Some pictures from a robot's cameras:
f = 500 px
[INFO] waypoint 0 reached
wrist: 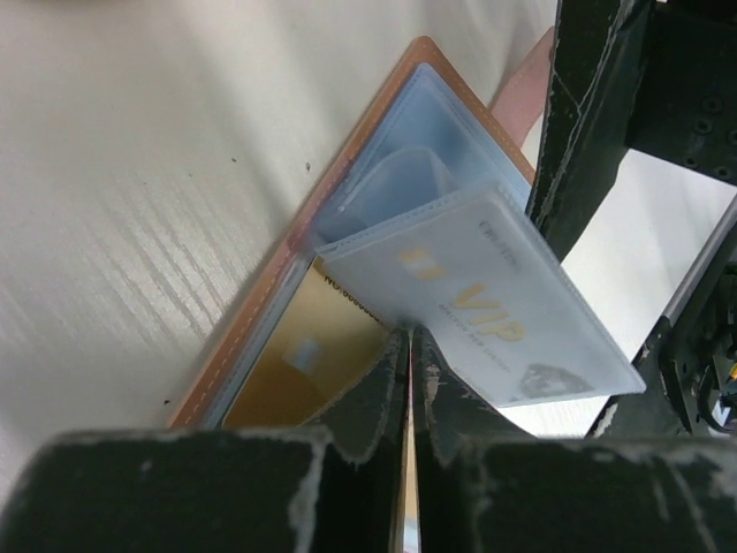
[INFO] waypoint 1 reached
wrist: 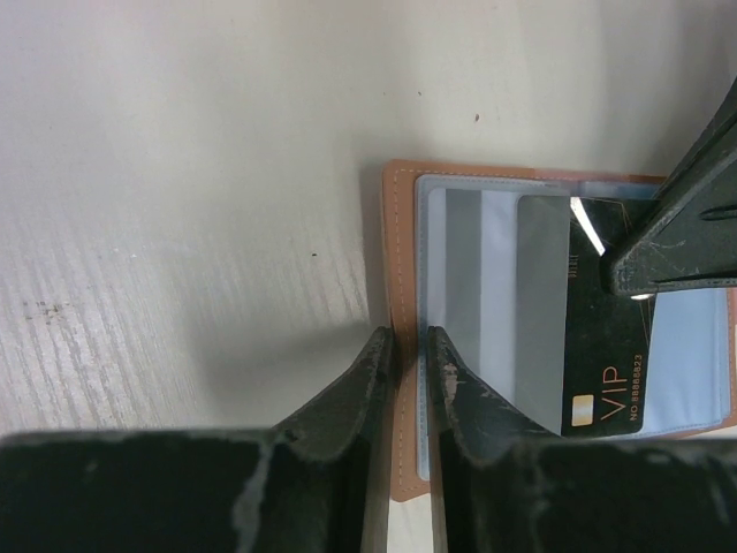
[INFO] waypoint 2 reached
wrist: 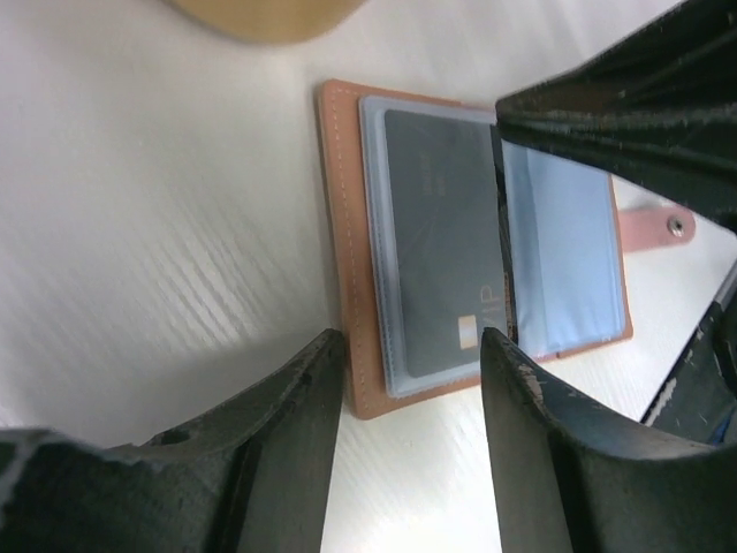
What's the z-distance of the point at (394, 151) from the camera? 6.4 in
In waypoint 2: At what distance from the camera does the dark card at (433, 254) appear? 6.5 in
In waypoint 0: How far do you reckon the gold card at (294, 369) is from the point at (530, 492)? 4.3 in
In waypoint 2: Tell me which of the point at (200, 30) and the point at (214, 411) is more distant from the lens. the point at (200, 30)
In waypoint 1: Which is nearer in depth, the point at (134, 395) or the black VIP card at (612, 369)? the point at (134, 395)
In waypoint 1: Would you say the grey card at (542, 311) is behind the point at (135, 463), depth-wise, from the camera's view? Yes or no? yes
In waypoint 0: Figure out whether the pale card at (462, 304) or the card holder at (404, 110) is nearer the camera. the pale card
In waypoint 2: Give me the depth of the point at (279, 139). 5.9 in
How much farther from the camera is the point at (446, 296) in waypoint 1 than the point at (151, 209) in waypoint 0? 1.2 in
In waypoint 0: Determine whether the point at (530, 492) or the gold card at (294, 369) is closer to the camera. the point at (530, 492)
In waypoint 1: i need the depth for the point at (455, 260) 6.0 in
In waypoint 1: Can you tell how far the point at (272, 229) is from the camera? 5.7 in
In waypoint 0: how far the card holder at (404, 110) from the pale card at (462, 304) 2.7 in
